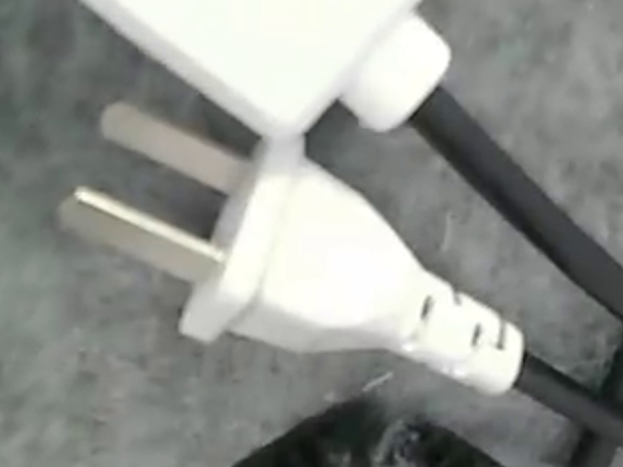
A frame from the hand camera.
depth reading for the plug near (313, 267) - 9 cm
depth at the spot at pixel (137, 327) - 11 cm
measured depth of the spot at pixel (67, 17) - 10 cm
